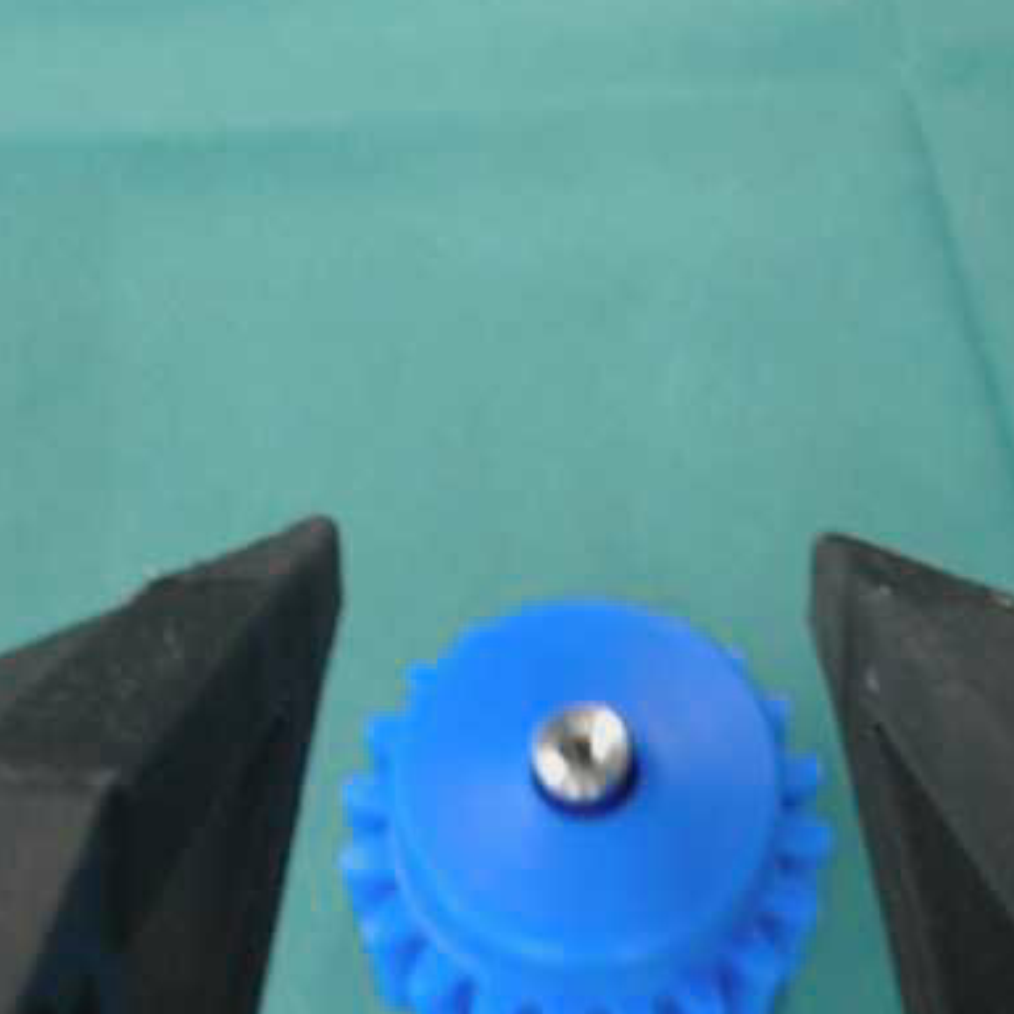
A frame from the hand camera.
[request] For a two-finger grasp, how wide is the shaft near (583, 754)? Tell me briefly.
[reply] Best guess: 1.2 cm.
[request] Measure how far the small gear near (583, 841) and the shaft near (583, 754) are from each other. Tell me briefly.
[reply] Straight line: 1.0 cm.
